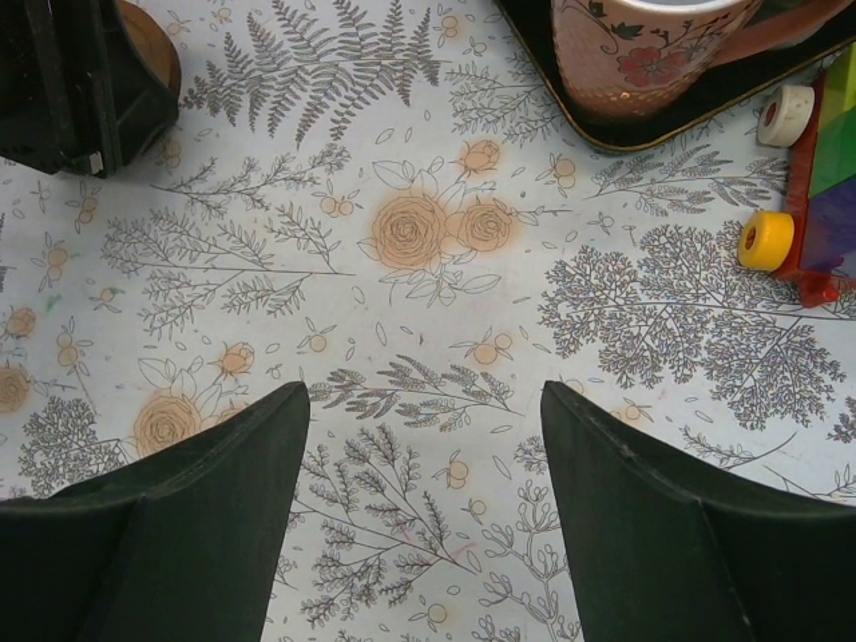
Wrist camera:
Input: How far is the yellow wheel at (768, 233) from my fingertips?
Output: 18.5 centimeters
